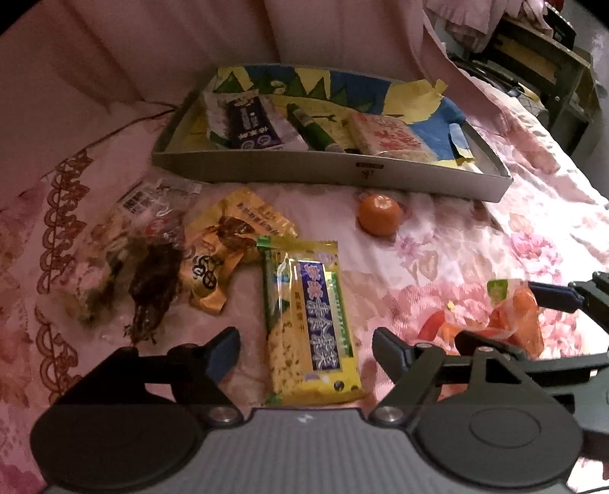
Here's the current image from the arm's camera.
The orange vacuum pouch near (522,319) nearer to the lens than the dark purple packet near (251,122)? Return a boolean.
true
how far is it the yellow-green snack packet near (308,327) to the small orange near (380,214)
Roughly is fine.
4 in
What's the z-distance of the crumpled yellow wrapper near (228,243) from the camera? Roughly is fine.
7 in
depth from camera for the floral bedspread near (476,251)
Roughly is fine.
9 in
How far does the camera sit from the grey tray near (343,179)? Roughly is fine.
9 in
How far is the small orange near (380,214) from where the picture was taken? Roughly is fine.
8 in
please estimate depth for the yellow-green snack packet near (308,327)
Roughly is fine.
6 in
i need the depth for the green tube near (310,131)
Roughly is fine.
10 in
